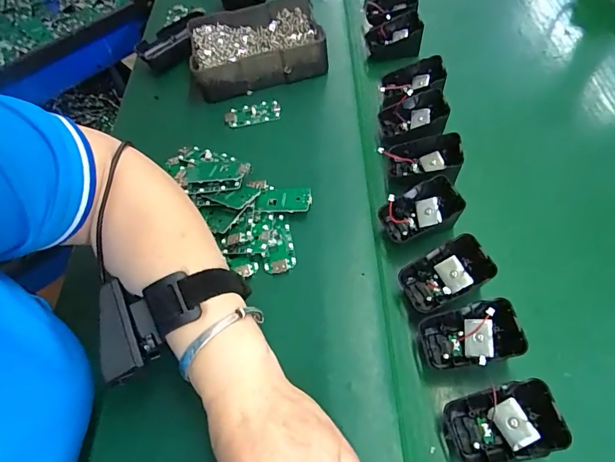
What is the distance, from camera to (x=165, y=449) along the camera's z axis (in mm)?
296

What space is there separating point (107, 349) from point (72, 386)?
3.0 cm

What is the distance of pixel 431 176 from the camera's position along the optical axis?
37.3 centimetres

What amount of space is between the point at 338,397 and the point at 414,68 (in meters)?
0.374

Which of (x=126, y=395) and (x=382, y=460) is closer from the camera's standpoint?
(x=382, y=460)

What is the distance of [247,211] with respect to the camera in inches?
15.41

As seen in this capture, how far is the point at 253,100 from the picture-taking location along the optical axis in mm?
500

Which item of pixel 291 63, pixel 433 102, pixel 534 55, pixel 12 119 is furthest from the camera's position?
pixel 534 55

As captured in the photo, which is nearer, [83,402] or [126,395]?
[83,402]

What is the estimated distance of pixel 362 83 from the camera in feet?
1.690

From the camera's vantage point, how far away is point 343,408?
0.297 meters

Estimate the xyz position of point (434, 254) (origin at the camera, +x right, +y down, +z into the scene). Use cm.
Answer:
(10.7, 2.0, 34.2)

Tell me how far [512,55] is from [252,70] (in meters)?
0.682

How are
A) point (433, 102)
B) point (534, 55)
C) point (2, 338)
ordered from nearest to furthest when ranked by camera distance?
point (2, 338) < point (433, 102) < point (534, 55)

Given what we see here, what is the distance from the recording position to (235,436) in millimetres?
236

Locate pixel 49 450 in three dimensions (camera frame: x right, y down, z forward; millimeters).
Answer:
(-149, 127, 239)

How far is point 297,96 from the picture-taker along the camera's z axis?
0.497 metres

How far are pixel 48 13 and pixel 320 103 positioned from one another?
677mm

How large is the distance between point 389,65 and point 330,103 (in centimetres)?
10.3

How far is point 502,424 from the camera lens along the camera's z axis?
0.272 meters

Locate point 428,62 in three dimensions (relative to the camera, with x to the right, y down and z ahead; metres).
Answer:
(0.137, -0.190, 0.466)

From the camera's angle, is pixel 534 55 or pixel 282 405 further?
pixel 534 55

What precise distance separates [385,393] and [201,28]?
48.7cm
